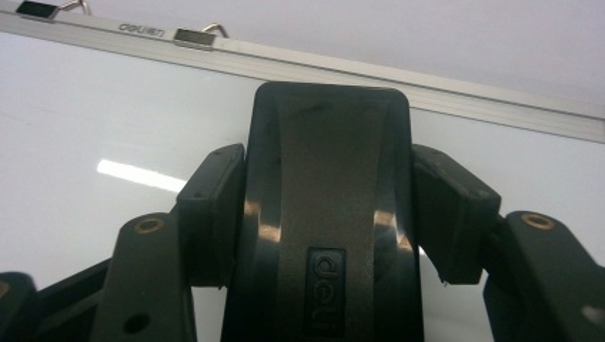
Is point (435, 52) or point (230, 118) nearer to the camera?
point (230, 118)

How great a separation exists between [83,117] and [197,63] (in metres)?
0.053

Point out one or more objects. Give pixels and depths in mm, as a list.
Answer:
- black plastic whiteboard eraser [328,214]: 81 mm

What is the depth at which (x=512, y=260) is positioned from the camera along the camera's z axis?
0.061 meters

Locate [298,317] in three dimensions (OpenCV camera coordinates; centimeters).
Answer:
(-0.1, 3.4, 7.1)

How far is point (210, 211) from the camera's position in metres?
0.067

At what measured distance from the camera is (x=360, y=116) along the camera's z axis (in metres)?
0.092

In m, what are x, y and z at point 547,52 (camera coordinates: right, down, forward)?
(0.122, -0.059, 0.154)

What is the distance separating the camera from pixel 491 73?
14.9 cm

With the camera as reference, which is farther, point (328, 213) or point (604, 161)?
point (604, 161)

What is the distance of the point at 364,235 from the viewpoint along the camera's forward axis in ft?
0.257

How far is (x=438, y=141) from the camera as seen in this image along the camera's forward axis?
4.99 inches

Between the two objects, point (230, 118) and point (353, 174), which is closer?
point (353, 174)

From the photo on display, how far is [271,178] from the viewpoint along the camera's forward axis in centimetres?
8.6

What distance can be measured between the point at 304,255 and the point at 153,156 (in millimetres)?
82

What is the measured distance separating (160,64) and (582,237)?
0.605 ft

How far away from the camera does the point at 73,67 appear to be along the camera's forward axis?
5.50 inches

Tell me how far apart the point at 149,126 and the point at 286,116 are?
0.069 metres
